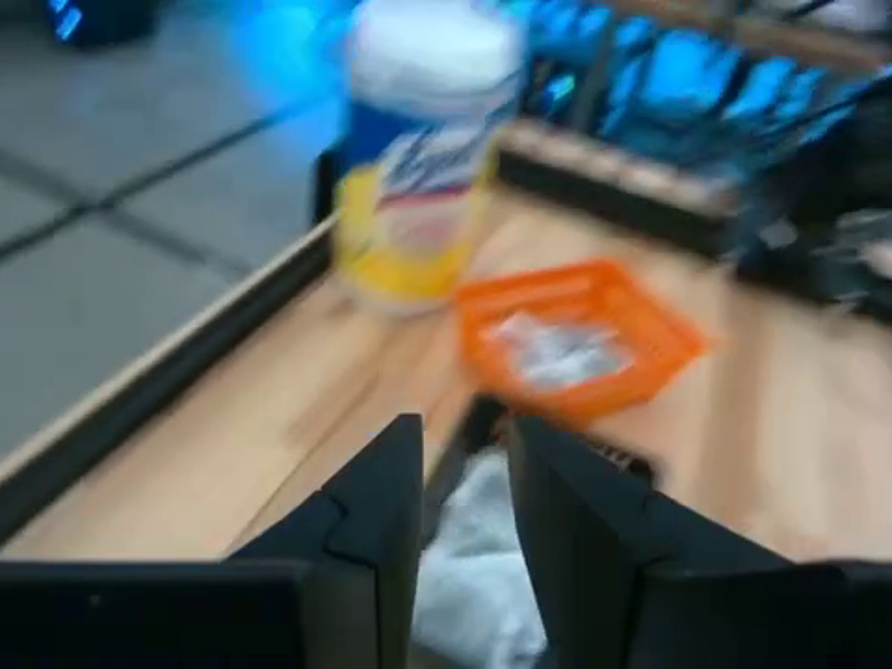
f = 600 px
How much more must the gripper move forward for its fingers to be level with the orange basket near (x=554, y=350), in centimetres? Format: JSON
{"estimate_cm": 33.2}
How far left or right of the fingertips is the orange basket near (x=554, y=350), in centimetres? Format: JSON Use signs: + is right.
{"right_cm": 9.5}
